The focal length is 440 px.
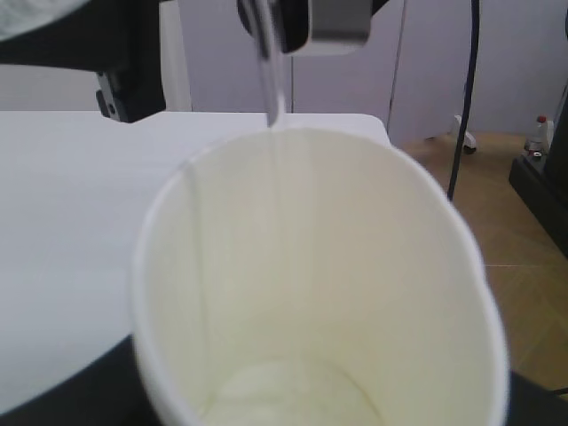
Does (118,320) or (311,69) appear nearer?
(118,320)

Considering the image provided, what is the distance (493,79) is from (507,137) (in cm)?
40.4

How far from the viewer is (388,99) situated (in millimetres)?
2023

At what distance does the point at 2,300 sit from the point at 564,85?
2.644 metres

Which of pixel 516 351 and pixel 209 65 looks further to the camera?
pixel 209 65

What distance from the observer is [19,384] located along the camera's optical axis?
0.235 meters

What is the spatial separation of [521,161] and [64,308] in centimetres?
38.0

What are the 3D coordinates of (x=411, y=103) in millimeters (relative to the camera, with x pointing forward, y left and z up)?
(2079, -604, 451)

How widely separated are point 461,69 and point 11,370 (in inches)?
84.41

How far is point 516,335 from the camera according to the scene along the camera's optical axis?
1333 millimetres

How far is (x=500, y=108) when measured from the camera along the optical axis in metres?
2.301

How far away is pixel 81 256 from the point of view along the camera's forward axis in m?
0.326

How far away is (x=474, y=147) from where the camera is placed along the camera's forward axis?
7.736 ft

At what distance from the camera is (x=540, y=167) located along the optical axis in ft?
1.230

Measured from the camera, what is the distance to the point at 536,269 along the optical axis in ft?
5.131

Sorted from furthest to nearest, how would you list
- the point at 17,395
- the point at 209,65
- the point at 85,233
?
1. the point at 209,65
2. the point at 85,233
3. the point at 17,395

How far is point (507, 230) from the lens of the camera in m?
1.760

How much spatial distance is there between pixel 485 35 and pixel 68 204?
2.178 meters

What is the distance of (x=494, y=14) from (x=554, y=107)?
26.10 inches

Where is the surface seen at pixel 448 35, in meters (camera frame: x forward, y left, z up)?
(1.924, -0.719, 0.714)

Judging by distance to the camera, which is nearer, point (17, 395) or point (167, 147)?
point (17, 395)

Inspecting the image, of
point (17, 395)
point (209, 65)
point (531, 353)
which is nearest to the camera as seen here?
point (17, 395)

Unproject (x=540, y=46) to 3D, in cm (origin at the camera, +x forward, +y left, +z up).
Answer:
(213.9, -124.3, 73.8)
